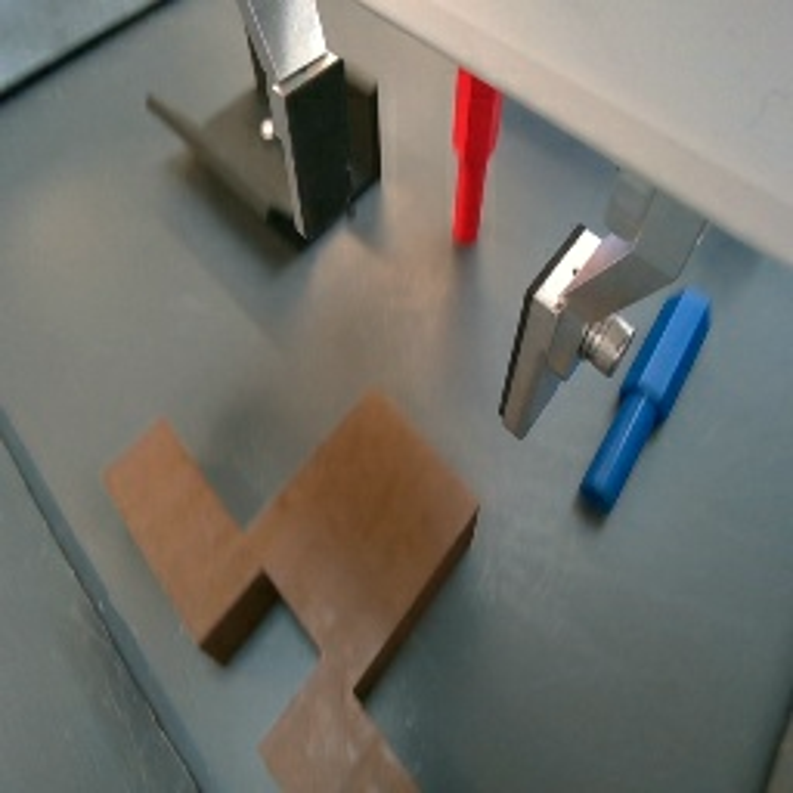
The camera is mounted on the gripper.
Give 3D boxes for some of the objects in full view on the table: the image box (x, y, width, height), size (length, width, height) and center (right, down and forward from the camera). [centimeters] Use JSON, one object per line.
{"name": "blue plastic peg", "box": [579, 288, 130, 226], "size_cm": [10.1, 2.2, 2.1], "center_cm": [11.6, 0.2, 22.7]}

